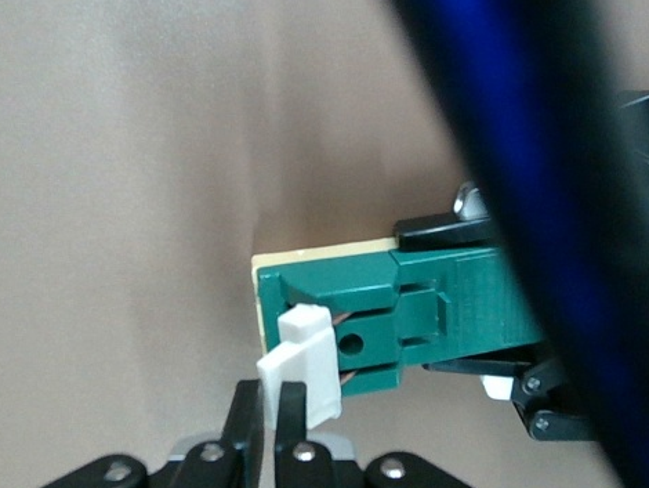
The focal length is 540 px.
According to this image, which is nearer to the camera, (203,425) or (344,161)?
(344,161)

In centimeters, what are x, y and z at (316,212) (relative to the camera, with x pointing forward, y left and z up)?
(21.5, 0.3, 1.3)

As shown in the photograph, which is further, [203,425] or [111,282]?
[203,425]

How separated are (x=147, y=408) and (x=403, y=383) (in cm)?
11.3

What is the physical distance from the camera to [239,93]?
0.650 ft

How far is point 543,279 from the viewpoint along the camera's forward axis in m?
0.203

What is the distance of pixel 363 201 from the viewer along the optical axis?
21.7 cm

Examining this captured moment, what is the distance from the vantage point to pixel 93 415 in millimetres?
227

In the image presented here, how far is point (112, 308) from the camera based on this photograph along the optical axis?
21.4cm

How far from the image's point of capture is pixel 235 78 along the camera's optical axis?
7.73 inches

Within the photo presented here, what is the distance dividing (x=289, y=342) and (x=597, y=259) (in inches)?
4.00

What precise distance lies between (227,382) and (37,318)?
8.1 centimetres

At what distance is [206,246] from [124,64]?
7.5 centimetres

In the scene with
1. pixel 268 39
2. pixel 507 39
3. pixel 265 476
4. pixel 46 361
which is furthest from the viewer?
pixel 265 476

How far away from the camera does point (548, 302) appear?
0.669ft

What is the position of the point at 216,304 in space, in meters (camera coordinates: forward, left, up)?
(0.221, 0.045, -0.025)

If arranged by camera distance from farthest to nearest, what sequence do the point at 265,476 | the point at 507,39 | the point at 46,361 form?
the point at 265,476, the point at 46,361, the point at 507,39

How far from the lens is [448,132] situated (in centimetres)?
21.4

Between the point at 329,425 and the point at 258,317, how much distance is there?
2.50 inches

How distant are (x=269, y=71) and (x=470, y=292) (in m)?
0.112

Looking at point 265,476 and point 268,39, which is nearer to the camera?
point 268,39

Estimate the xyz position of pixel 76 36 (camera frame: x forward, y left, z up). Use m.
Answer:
(0.184, 0.089, 0.074)

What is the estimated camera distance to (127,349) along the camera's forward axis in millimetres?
220
